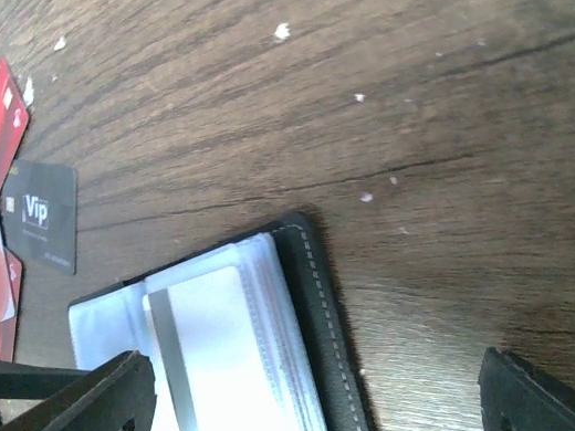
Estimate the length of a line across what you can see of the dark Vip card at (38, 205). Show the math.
Real size ≈ 5.2 cm
Endpoints: (37, 259), (39, 164)
Apparent size = √((39 − 37)² + (259 − 164)²) = 95 px
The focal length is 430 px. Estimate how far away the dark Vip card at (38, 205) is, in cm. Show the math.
Distance from the camera = focal length × real size / apparent size = 430 × 5.2 / 95 = 23.5 cm
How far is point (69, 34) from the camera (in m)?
0.204
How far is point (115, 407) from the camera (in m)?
0.081
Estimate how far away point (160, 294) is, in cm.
15.2
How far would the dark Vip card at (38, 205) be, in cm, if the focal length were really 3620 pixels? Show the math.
Distance from the camera = focal length × real size / apparent size = 3620 × 5.2 / 95 = 198.1 cm
